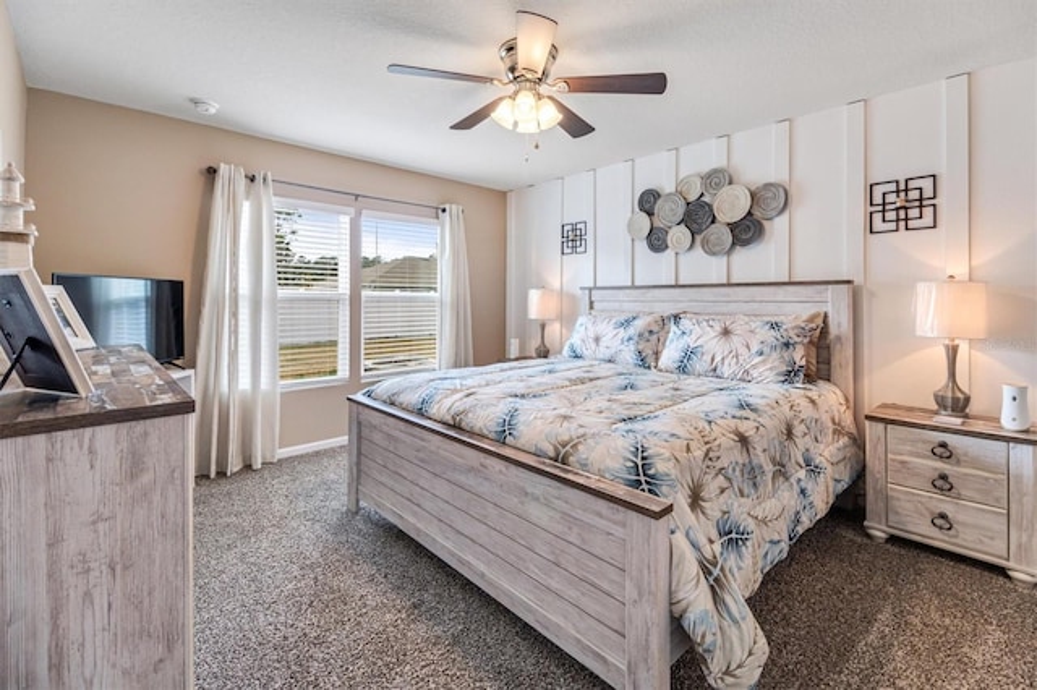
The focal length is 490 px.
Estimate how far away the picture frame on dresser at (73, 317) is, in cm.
172.4
